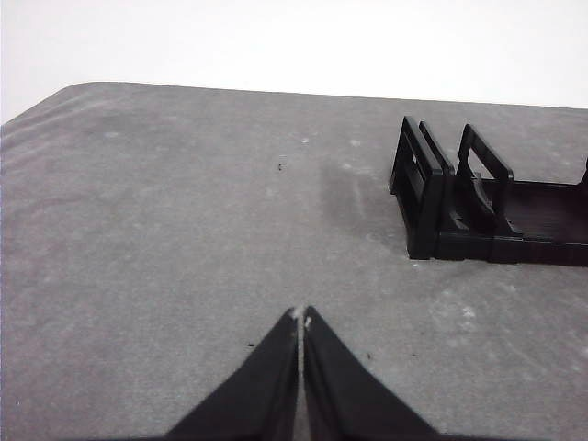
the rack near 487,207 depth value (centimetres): 36
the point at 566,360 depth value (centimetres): 26
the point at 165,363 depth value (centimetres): 24
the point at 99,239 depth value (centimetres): 34
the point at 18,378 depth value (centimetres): 23
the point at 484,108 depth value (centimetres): 68
